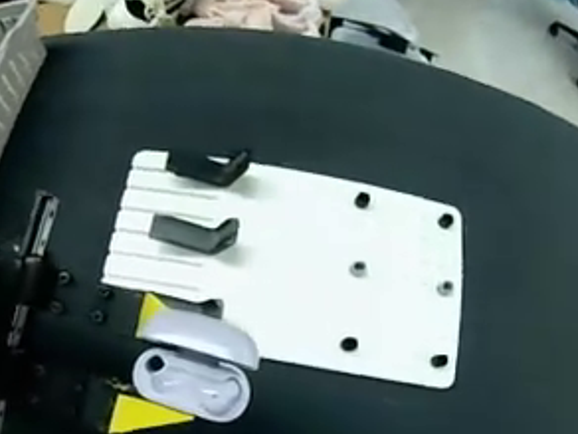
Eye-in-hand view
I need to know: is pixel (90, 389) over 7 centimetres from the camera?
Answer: yes
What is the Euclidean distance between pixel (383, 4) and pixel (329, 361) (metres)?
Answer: ~1.691 metres
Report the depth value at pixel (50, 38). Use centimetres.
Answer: ~42.7 centimetres
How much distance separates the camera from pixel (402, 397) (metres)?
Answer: ~0.309 metres
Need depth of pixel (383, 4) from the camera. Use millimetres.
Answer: ~1595 millimetres
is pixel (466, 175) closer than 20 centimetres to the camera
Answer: no
